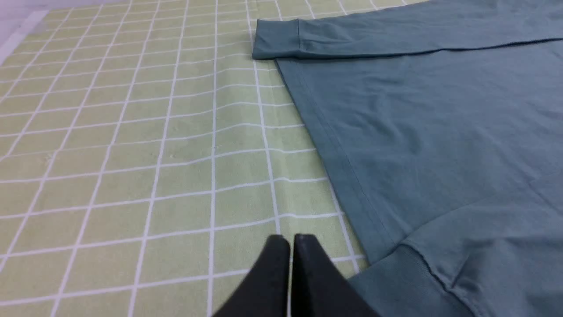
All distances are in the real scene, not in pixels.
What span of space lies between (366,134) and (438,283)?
15.8cm

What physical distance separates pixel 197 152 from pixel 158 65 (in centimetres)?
19.1

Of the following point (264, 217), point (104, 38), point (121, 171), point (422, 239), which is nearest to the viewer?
point (422, 239)

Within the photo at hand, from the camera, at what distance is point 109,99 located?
43.5cm

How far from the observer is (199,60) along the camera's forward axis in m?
0.494

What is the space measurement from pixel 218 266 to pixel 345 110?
0.204 meters

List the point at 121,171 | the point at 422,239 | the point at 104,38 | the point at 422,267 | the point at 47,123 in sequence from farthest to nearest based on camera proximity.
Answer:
the point at 104,38
the point at 47,123
the point at 121,171
the point at 422,239
the point at 422,267

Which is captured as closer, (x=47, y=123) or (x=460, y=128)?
(x=460, y=128)

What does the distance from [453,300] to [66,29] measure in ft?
2.054

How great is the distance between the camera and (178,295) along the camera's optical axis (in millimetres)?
249

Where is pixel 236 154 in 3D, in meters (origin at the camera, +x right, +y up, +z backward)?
(-0.041, 0.008, -0.348)

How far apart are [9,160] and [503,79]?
489mm

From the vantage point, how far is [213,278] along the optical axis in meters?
0.257

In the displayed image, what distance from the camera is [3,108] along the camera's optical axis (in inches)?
17.00

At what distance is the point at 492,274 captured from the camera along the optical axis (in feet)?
0.809

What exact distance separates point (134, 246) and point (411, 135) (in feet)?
0.806

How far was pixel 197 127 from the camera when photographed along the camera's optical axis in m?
0.385

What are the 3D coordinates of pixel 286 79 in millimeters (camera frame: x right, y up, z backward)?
(4, 95, -445)

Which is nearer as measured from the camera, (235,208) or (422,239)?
(422,239)

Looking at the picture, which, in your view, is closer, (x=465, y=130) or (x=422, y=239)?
(x=422, y=239)

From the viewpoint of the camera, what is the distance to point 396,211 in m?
0.289

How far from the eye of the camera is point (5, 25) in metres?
0.635

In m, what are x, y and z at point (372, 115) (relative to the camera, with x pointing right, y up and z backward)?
(0.087, 0.047, -0.384)
